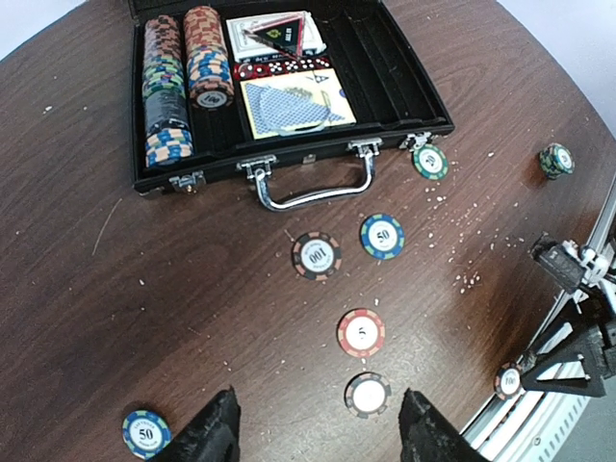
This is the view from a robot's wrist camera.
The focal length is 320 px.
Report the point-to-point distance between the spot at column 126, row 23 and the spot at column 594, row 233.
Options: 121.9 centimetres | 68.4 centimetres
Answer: 68.4 centimetres
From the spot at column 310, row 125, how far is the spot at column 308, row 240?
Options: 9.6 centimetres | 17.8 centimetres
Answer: 9.6 centimetres
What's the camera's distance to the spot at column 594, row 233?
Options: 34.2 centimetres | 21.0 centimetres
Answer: 34.2 centimetres
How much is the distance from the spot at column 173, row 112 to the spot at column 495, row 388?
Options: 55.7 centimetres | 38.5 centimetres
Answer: 38.5 centimetres
